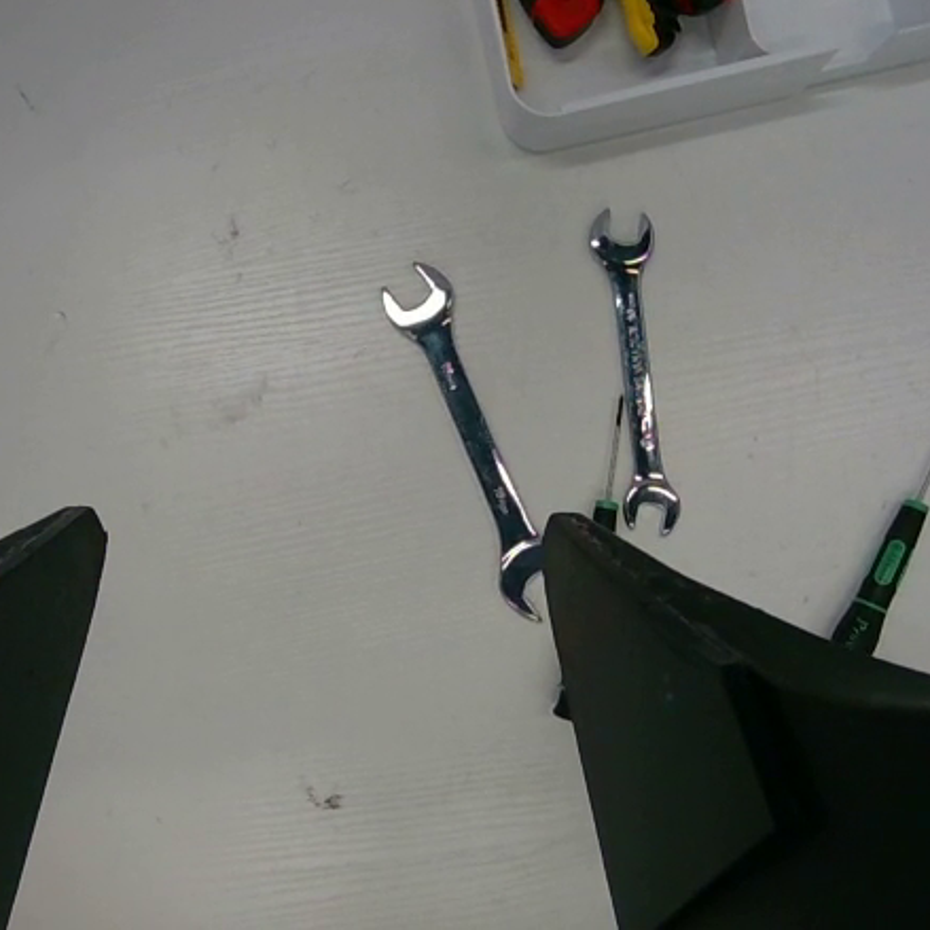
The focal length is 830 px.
Query: With the camera looking straight north, which compass direction, west or east, leads from the wrench at pixel x=426, y=325 toward the black-green screwdriver at pixel x=859, y=628?
Result: East
Query: Suppose the wrench at pixel x=426, y=325 and the black-green screwdriver at pixel x=859, y=628 trade spots. Would the wrench at pixel x=426, y=325 then be the one farther right in the image?
Result: Yes
